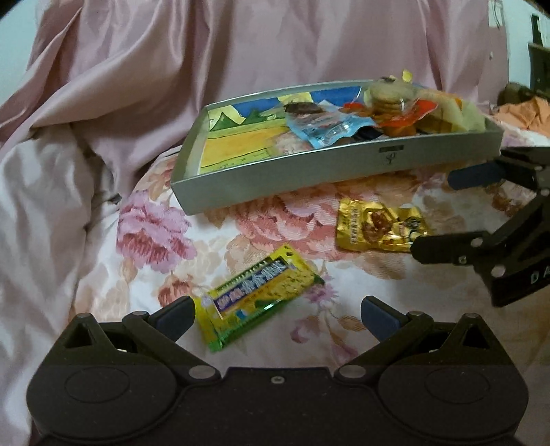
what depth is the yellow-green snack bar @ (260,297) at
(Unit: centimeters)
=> ~20.1 centimeters.
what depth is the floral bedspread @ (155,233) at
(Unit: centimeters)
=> ~25.1 centimeters.
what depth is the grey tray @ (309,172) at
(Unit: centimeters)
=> ~19.3 centimeters.
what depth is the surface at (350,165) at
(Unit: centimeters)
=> ~19.3 centimeters.
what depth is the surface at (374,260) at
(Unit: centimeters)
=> ~21.6 centimeters.
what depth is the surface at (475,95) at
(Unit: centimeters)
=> ~48.9 centimeters.
